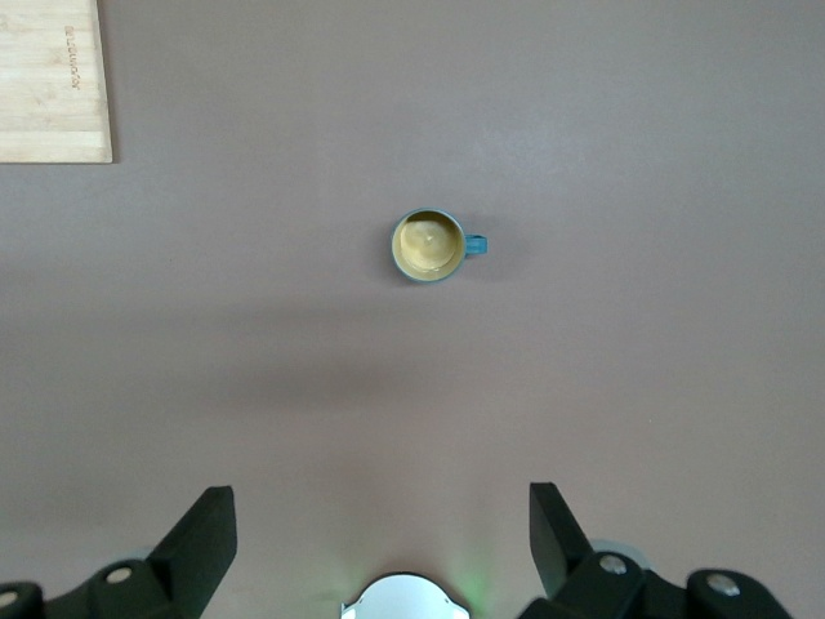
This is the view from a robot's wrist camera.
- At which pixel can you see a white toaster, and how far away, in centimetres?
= Not found
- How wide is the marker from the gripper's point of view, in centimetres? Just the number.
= Marker not found
- Point to a wooden cutting board, then give the depth in centimetres.
= (52,76), 59.9 centimetres
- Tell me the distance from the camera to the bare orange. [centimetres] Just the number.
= Not found
